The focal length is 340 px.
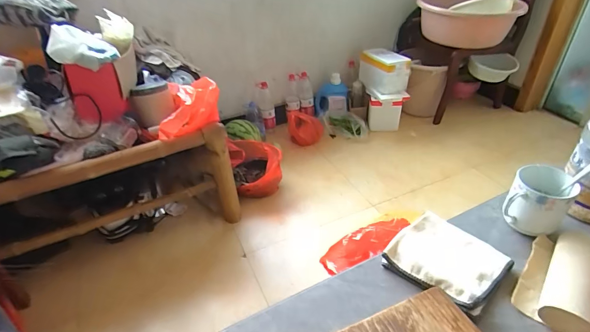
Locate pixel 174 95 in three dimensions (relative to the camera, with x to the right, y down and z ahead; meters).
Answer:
(-0.449, -0.262, 1.280)

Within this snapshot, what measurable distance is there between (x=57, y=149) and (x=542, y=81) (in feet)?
7.85

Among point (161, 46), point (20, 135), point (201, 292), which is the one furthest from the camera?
point (161, 46)

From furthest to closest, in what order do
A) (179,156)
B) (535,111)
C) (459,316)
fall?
(535,111) → (179,156) → (459,316)

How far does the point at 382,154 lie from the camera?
173.9 centimetres

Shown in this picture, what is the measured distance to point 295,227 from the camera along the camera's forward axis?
140.2cm

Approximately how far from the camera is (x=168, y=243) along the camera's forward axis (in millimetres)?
1384

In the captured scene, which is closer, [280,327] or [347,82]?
[280,327]

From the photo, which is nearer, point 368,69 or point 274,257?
point 274,257

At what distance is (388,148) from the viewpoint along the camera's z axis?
5.818 ft

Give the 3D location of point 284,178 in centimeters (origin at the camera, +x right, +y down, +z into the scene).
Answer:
(-4.9, 6.0, 166.6)

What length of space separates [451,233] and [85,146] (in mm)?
1136

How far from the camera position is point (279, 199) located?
1.57 meters

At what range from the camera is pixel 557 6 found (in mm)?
1855

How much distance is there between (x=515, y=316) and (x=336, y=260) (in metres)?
0.31

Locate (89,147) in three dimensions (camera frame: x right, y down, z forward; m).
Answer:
(-0.689, -0.061, 1.147)

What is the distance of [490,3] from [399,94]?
1.861 feet

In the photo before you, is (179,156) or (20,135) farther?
(179,156)

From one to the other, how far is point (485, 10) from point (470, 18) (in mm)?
76

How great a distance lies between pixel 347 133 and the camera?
1.87 metres

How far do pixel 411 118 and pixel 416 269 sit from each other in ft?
5.47

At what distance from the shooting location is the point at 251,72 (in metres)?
1.78

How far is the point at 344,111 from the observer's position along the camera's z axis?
1.99 m
